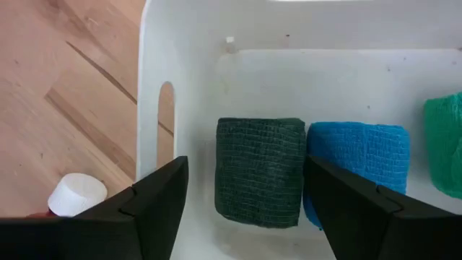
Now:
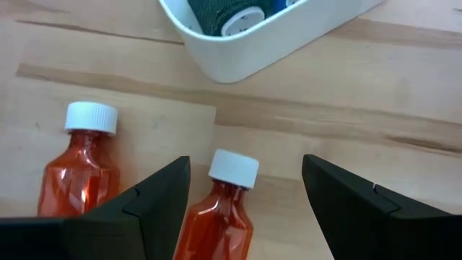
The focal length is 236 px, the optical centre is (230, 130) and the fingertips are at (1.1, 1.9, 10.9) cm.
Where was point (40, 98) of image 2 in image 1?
[53, 131]
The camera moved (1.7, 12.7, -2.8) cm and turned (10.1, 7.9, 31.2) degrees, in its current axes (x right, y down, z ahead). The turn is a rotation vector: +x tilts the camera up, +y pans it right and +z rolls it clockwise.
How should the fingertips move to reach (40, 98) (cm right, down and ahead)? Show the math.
Match in image 1: (53, 131)
Lens distortion: small
With the camera's turn undone = (53, 131) rotated by (-10.1, -7.9, -31.2) degrees = (29, 293)
Shift in y = 293 - 98 = 195 px
Pixels from centre = 293 - 130 = 163 px
Depth = (focal length · move down - pixels from centre · move ahead) / shift = (236 · 12.7 - 163 · (-2.8)) / 195 = (2997.2 - (-456.4)) / 195 = 3453.6 / 195 = 17.7 cm
Right of the camera ≈ -14.4 cm
Down from the camera ≈ -2.4 cm
Offset = (right, down, depth) - fingertips = (-14.4, -2.4, 17.7) - (1.1, 1.9, 10.9) = (-15.5, -4.3, 6.8) cm
If I closed now, would that point be between the fingertips? no
